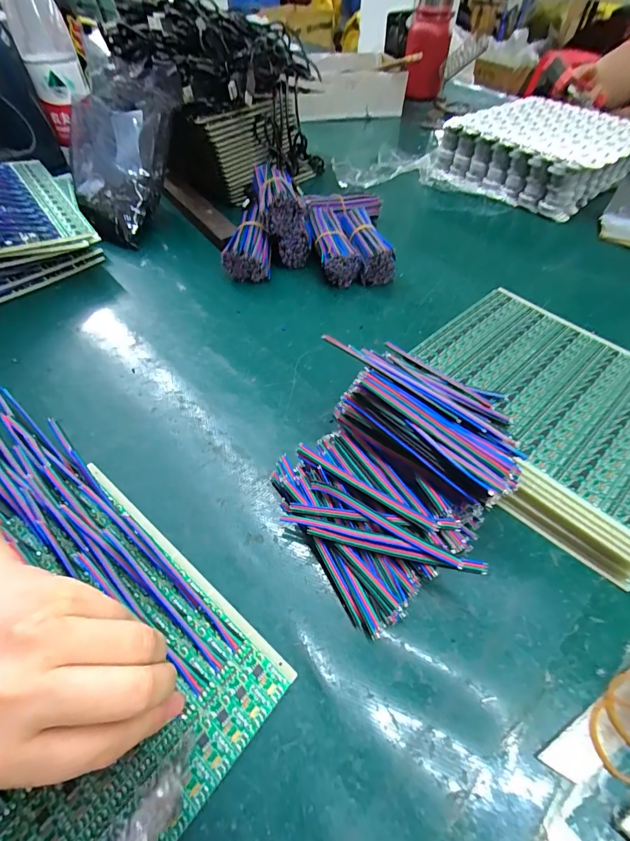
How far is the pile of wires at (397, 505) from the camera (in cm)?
23.1
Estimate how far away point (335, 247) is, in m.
0.41
